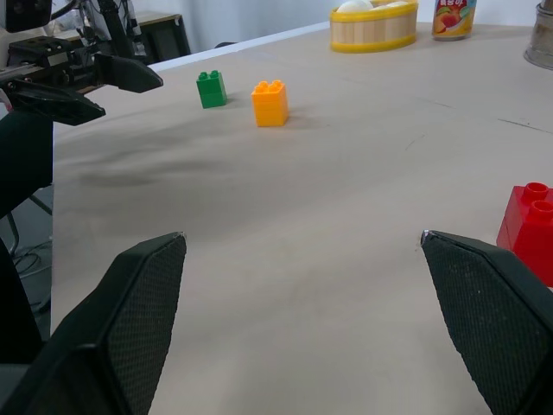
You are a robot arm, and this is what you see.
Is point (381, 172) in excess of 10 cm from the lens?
yes
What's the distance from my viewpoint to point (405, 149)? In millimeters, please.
About 282 mm from the camera.
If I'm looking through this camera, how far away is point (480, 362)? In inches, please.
About 2.9 in from the camera.
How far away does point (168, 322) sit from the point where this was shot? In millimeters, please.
It's 82 mm away.
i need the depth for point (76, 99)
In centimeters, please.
Maybe 23.3 cm.
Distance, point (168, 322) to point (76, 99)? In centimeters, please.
About 21.2 cm.
